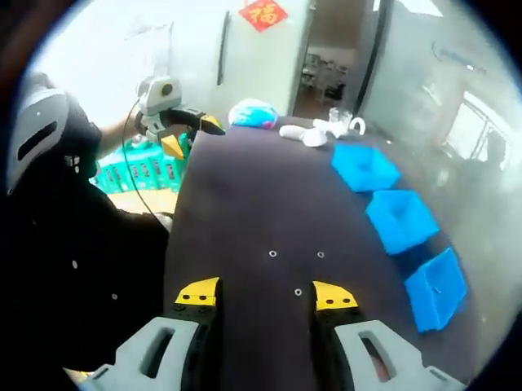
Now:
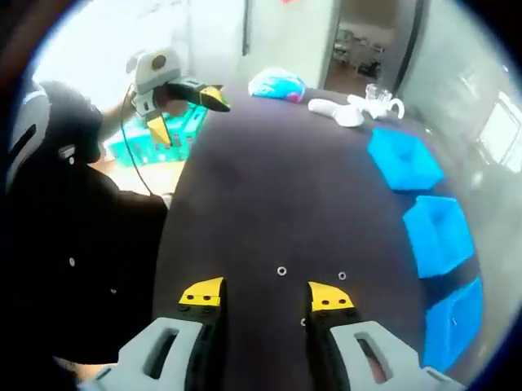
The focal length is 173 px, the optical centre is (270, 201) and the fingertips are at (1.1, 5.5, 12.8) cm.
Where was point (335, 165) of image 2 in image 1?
[305, 177]
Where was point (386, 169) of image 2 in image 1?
[347, 176]
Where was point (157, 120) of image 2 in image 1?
[169, 138]
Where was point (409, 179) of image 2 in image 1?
[368, 182]
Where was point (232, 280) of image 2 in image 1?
[228, 280]
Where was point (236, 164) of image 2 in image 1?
[227, 179]
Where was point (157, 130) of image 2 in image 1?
[171, 145]
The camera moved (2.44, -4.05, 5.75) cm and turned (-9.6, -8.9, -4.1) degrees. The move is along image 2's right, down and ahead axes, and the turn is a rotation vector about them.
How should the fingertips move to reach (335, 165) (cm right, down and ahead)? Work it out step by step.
In image 1: (305, 177)
Lens distortion: too large to triangulate
Depth: about 26.8 cm
Right of the camera: about 10.8 cm
Down from the camera: about -5.8 cm
From the fingertips = (right, down, depth) - fingertips = (10.8, -5.8, 26.8) - (1.1, 5.5, 12.8) = (9.7, -11.3, 14.0) cm
If I closed now, would that point be between the fingertips? no
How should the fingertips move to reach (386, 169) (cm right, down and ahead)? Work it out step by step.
In image 1: (347, 176)
Lens distortion: too large to triangulate
Depth: about 25.7 cm
Right of the camera: about 20.8 cm
Down from the camera: about -5.6 cm
From the fingertips = (right, down, depth) - fingertips = (20.8, -5.6, 25.7) - (1.1, 5.5, 12.8) = (19.7, -11.1, 12.9) cm
If I closed now, would that point be between the fingertips? no
